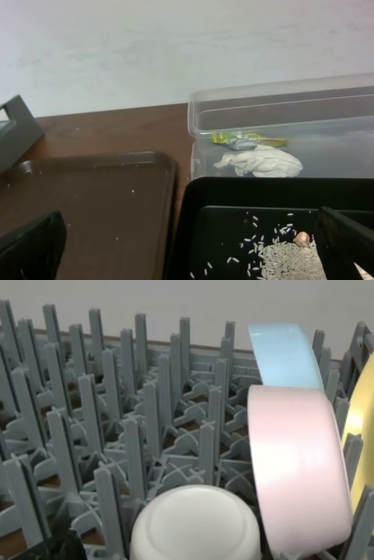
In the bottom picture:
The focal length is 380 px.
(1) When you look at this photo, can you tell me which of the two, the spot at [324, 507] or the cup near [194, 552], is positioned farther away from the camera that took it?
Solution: spot at [324, 507]
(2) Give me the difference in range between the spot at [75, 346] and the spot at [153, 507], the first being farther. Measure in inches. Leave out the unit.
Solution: 11.0
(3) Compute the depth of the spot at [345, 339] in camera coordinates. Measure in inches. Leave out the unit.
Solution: 22.3
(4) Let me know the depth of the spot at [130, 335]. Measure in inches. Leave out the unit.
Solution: 17.2
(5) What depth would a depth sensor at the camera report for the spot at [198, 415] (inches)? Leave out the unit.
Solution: 16.6
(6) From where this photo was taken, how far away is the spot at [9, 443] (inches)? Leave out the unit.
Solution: 15.1
